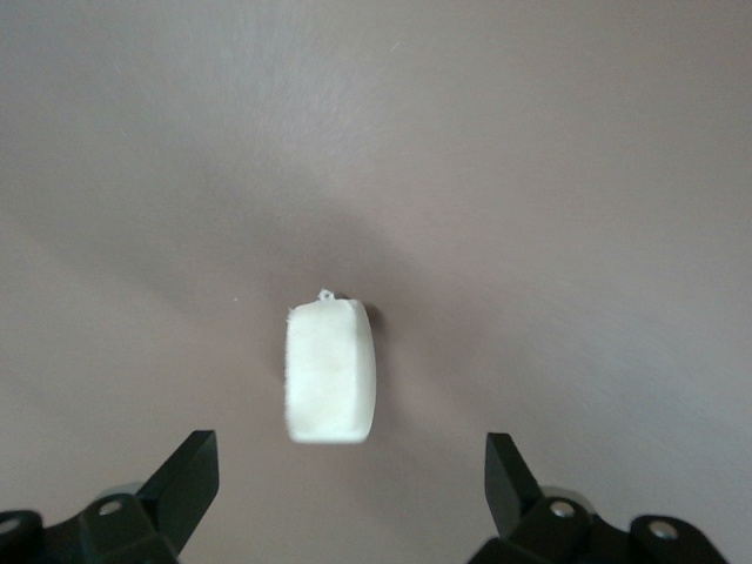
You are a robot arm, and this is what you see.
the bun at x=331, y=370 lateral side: left
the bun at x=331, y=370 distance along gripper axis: 0.044 meters
